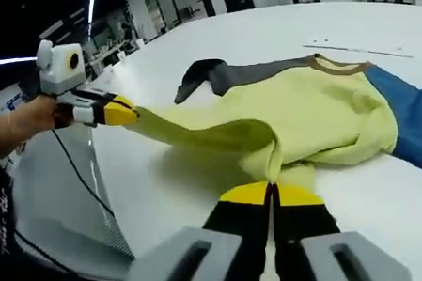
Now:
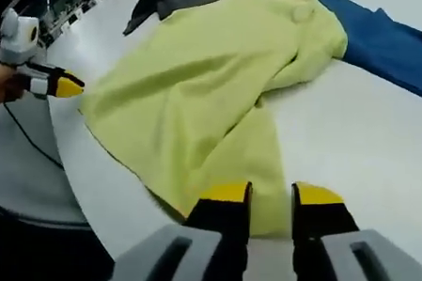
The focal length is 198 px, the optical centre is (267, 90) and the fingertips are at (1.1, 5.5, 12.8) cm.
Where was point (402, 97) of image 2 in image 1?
out of view
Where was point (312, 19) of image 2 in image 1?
[363, 103]
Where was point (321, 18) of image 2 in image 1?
[372, 102]
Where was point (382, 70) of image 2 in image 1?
out of view
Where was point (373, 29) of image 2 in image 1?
[420, 114]
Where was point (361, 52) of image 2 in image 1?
[410, 143]
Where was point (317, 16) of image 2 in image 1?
[368, 100]
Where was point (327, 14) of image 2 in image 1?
[378, 98]
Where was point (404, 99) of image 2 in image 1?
out of view
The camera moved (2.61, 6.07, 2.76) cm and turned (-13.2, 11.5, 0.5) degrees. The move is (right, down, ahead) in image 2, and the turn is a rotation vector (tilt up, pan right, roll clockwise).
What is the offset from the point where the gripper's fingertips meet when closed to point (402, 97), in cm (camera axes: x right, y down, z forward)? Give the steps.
Match in image 1: out of view, so can't triangulate
Estimated depth ≈ 16.0 cm
Right of the camera ≈ 13.1 cm
Down from the camera ≈ 0.6 cm
Offset = (right, down, depth) − fingertips = (13.1, 0.6, 16.0) − (1.1, 5.5, 12.8) = (12.0, -4.9, 3.2) cm
Would the fingertips close on that exact spot? no
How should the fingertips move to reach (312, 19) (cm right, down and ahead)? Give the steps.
Match in image 1: (363, 103)
Lens distortion: too large to triangulate
Estimated depth ≈ 24.8 cm
Right of the camera ≈ 6.0 cm
Down from the camera ≈ -9.6 cm
Offset = (right, down, depth) − fingertips = (6.0, -9.6, 24.8) − (1.1, 5.5, 12.8) = (4.9, -15.1, 12.0) cm
Would the fingertips close on that exact spot? no
